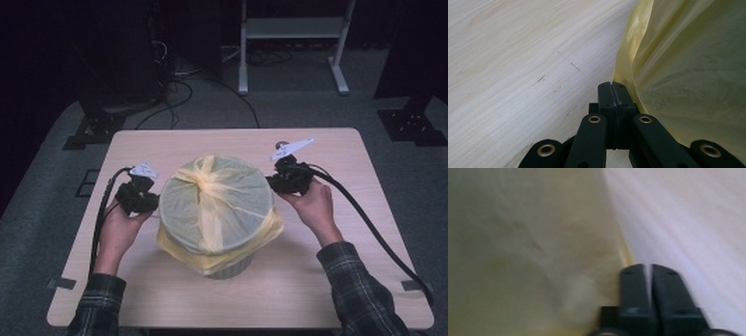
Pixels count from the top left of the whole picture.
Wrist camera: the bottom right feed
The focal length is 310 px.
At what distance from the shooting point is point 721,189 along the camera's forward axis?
25.6 centimetres

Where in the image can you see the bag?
(458,239)

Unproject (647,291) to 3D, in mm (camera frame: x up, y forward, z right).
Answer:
(-12, 88, 15)

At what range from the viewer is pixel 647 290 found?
9.0cm

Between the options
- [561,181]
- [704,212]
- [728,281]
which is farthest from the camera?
[704,212]

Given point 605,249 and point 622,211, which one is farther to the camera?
point 622,211

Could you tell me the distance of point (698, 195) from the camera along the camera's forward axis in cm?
25.5

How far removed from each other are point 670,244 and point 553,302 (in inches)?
3.90

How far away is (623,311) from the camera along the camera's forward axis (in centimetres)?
7.8

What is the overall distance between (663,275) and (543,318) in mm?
114

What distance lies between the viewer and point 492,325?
0.191 meters

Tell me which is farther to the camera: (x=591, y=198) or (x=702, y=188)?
(x=702, y=188)

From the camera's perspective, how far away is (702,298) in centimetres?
20.6

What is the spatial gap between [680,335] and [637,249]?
0.159 meters

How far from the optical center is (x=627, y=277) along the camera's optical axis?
9.7cm

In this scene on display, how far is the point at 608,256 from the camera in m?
0.181

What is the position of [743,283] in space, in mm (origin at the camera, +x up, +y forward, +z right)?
(-22, 209, 103)

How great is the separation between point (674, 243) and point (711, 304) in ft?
0.177
